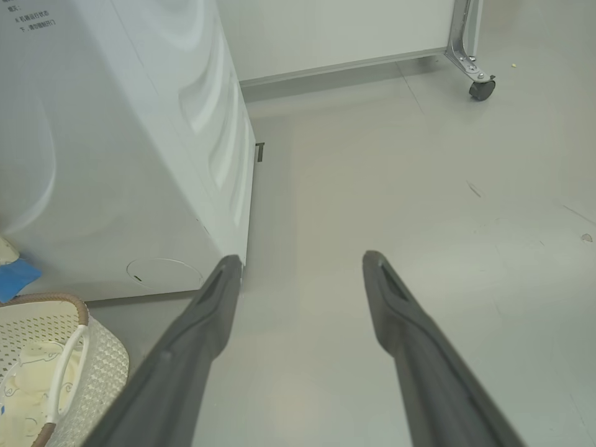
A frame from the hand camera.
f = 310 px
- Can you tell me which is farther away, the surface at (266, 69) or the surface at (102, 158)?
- In terms of distance to the camera, between the surface at (266, 69) and the surface at (102, 158) the larger belongs to the surface at (266, 69).
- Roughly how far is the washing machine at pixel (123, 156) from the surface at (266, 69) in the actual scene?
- A straight line from the washing machine at pixel (123, 156) to the surface at (266, 69) would be 0.675 meters long.
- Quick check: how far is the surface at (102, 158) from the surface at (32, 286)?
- The surface at (32, 286) lies at a distance from the surface at (102, 158) of about 0.348 meters.
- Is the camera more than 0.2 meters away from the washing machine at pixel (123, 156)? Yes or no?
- yes
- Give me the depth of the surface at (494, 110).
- The distance between the lens and the surface at (494, 110) is 0.753 meters.
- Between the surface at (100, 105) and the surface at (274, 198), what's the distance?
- The actual distance between the surface at (100, 105) and the surface at (274, 198) is close to 0.434 meters.
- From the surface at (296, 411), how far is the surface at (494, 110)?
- Measured in 3D, the distance from the surface at (296, 411) to the surface at (494, 110) is 0.801 meters.
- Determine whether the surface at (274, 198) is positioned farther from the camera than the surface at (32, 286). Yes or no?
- yes
